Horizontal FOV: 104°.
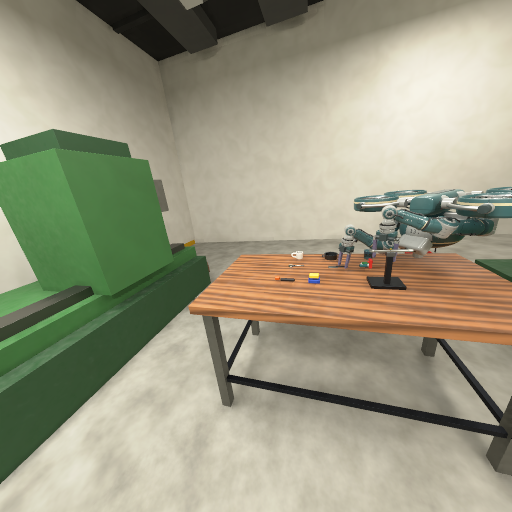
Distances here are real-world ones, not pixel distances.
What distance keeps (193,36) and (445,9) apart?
4041 millimetres

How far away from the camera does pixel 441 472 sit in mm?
909

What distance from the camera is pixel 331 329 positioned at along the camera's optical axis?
6.071 ft

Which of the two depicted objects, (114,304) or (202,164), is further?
(202,164)

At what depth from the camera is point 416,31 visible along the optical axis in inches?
126.09

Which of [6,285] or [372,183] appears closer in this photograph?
[6,285]

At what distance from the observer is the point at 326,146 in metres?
4.078

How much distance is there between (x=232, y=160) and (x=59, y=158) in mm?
3819

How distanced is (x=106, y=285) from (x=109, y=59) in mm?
4216

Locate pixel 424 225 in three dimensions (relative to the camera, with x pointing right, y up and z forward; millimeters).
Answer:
(730, 132, 859)

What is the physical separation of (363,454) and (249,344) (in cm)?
100.8

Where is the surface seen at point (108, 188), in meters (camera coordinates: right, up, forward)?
(-1.213, 0.555, 1.630)

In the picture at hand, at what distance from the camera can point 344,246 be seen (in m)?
1.179

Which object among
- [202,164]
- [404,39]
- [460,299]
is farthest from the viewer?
[202,164]

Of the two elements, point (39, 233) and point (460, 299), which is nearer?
point (460, 299)

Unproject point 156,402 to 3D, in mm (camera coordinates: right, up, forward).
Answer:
(-685, -1009, 1365)

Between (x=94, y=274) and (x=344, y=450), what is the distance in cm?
205.5

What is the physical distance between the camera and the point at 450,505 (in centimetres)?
81.8

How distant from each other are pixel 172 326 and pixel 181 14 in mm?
4579

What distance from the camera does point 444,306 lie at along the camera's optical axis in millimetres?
810

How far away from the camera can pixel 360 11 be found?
330.0 cm

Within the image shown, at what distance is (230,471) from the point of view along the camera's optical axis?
989mm

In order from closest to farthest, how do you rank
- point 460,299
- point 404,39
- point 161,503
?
point 460,299, point 161,503, point 404,39
